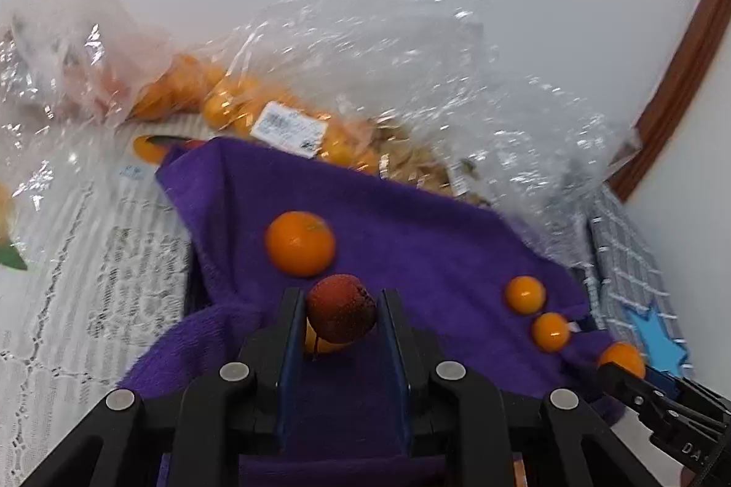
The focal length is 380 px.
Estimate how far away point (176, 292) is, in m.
0.185
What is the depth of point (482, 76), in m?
0.364
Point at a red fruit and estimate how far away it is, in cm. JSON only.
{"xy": [340, 308], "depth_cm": 11.1}
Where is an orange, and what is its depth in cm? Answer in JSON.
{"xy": [299, 243], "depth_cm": 21.2}
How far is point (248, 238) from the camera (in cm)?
23.1
